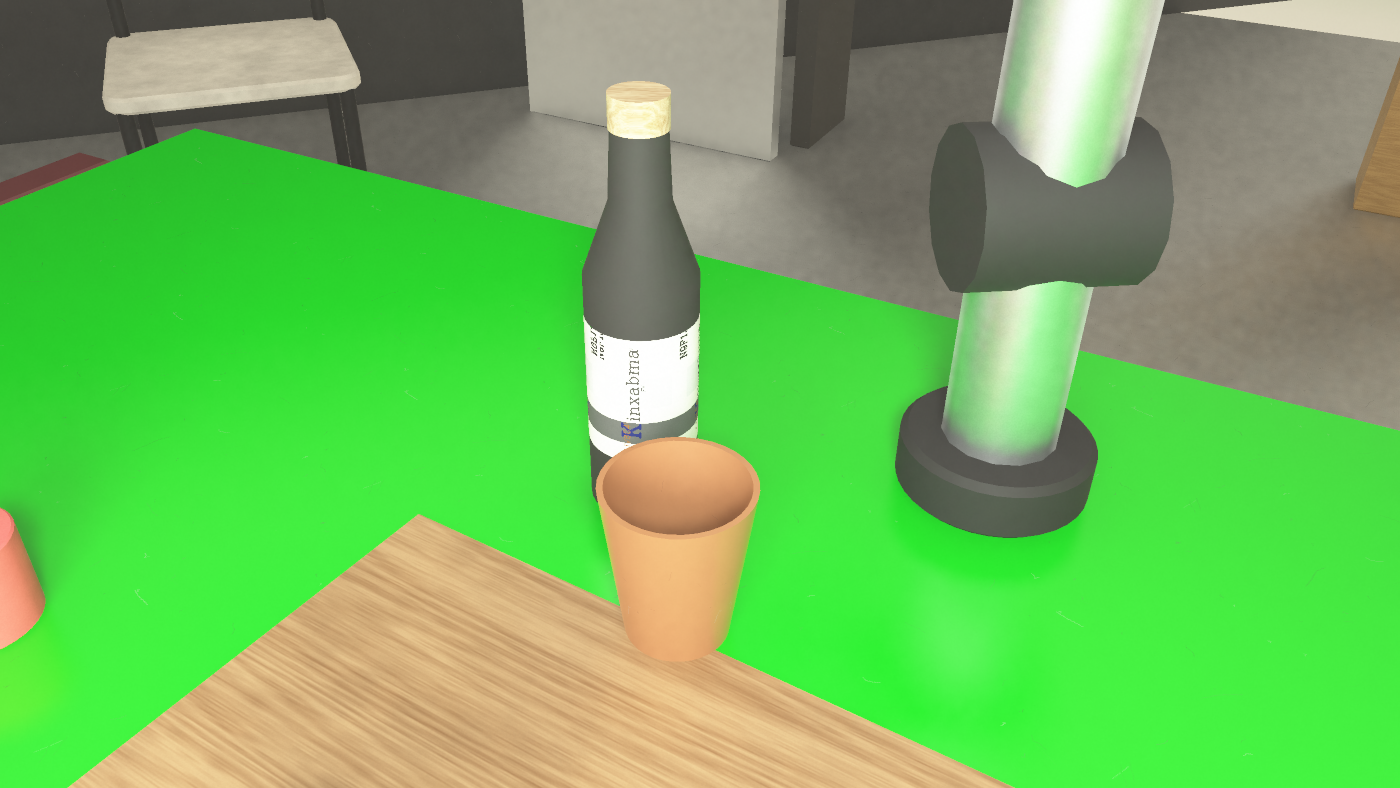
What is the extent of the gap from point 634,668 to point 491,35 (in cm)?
308.0

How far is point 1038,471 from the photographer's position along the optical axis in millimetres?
613

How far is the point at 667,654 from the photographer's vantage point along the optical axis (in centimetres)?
53.8

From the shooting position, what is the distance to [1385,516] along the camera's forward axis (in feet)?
2.10

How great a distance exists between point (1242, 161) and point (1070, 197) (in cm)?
286.0

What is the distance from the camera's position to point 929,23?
3.86 metres

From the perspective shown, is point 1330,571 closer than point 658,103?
No

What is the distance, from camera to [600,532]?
61.9 centimetres

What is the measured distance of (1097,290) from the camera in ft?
7.93

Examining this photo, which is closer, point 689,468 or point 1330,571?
point 689,468

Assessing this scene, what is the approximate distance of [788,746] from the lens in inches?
19.72

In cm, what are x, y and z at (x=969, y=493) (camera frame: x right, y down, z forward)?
(14.3, 5.3, 60.6)

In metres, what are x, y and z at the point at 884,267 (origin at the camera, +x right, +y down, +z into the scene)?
(0.403, -0.276, 2.490)

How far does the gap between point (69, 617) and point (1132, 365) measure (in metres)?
0.65

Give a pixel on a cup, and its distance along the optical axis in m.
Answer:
(677, 571), 0.498 m

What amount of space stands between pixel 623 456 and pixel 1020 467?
22.5cm

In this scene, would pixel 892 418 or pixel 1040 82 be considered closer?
pixel 1040 82

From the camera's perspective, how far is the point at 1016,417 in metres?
0.60
